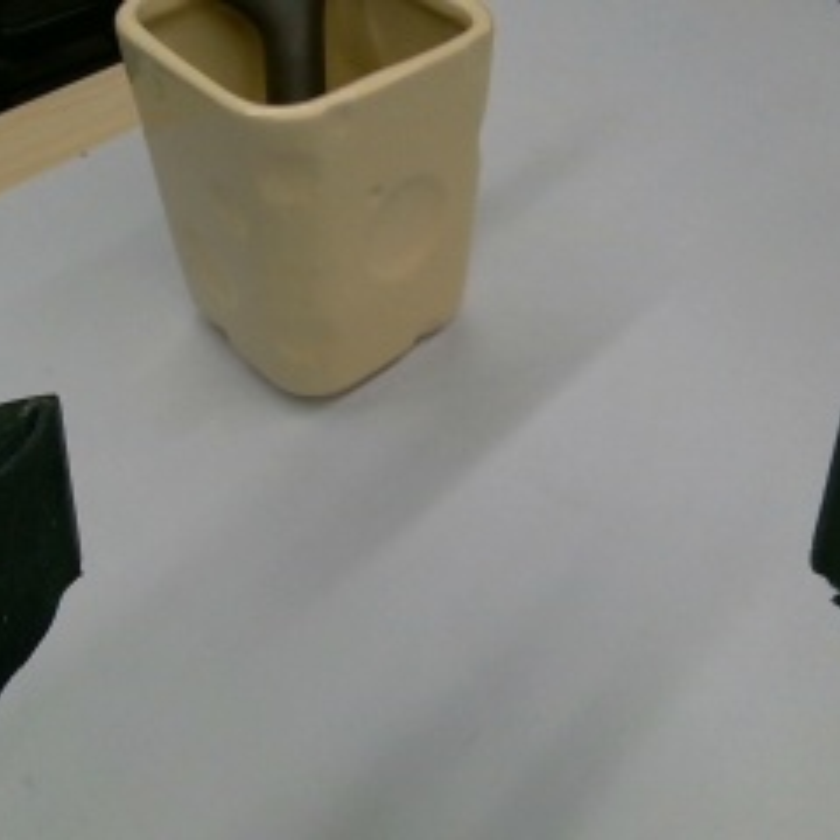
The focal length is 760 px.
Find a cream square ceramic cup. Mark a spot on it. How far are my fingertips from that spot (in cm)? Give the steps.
Where the fingertips would meet: at (460, 433), depth ≈ 11.2 cm
Cream square ceramic cup: at (320, 194), depth ≈ 18.8 cm
Ahead = object depth - fingertip depth = 18.8 - 11.2 = 7.6 cm
Right of the fingertips ≈ -2.8 cm
Down from the fingertips ≈ -5.8 cm
Straight-line distance = √(ahead² + right² + down²) = √(7.6² + (-2.8)² + (-5.8)²) = 10.0 cm
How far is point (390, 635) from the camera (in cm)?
21.0
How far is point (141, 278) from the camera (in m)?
0.30
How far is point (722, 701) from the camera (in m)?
0.20
